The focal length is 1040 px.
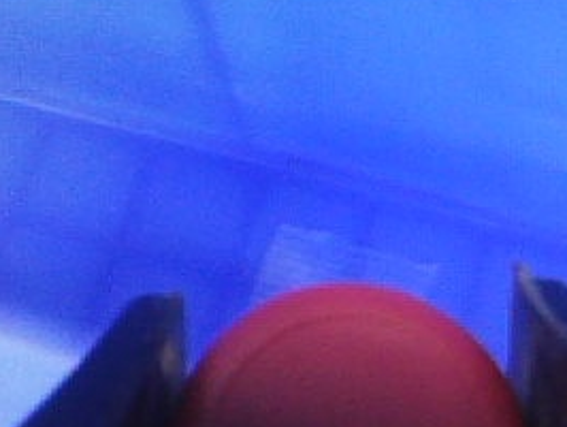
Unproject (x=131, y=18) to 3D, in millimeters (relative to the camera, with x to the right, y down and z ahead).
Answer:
(-22, -28, 147)

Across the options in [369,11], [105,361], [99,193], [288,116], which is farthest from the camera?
[99,193]

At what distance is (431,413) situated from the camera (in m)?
0.10

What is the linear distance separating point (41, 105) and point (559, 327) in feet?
0.39

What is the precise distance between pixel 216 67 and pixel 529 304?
6.5cm

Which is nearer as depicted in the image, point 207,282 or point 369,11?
point 369,11

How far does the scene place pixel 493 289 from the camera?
0.581ft

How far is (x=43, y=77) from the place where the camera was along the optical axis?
0.18 meters

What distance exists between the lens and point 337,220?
18.2cm

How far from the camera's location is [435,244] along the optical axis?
180 mm

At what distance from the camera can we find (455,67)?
0.428 feet

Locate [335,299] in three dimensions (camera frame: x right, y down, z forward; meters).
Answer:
(0.005, 0.009, 0.110)

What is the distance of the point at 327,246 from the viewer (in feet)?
0.59

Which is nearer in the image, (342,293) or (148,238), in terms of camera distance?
(342,293)

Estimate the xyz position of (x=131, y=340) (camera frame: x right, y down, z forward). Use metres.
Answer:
(-0.015, 0.012, 0.104)

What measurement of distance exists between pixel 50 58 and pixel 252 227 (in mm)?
44

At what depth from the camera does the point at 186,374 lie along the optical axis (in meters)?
0.12

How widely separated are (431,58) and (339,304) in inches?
1.49

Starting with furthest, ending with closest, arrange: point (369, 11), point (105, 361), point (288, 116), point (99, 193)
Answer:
point (99, 193) > point (288, 116) > point (369, 11) > point (105, 361)

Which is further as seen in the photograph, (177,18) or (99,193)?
(99,193)

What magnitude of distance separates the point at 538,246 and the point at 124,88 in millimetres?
76

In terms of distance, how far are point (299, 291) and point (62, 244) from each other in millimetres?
84

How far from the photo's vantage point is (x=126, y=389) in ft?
0.32
